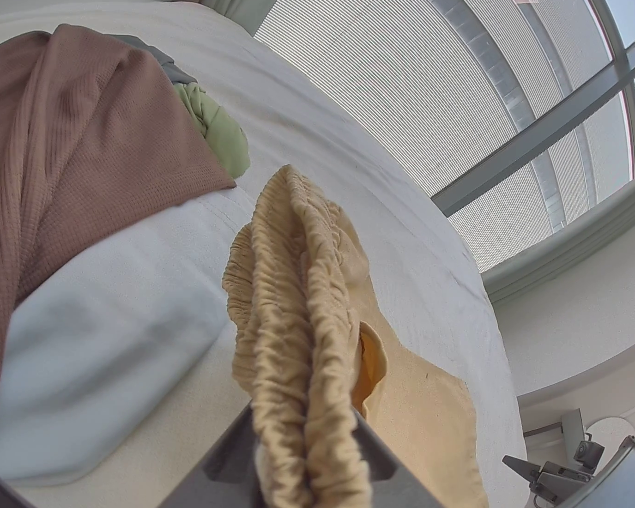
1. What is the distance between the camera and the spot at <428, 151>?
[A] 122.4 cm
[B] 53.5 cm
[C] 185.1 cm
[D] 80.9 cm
A
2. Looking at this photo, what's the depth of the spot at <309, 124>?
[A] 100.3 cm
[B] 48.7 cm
B
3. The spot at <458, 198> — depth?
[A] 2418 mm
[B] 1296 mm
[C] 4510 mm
B
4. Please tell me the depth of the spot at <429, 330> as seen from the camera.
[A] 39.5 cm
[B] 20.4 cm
A
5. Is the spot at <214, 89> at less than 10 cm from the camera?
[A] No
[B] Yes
A
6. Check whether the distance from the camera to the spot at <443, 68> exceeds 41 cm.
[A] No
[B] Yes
B
